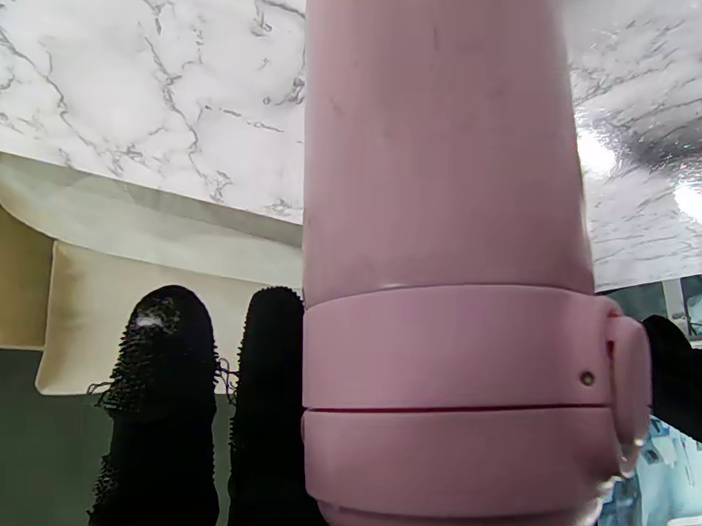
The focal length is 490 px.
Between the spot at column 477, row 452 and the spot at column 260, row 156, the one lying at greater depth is the spot at column 260, row 156.
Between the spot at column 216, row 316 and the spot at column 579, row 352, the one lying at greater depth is the spot at column 216, row 316.
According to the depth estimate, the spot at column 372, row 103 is 91 mm from the camera.
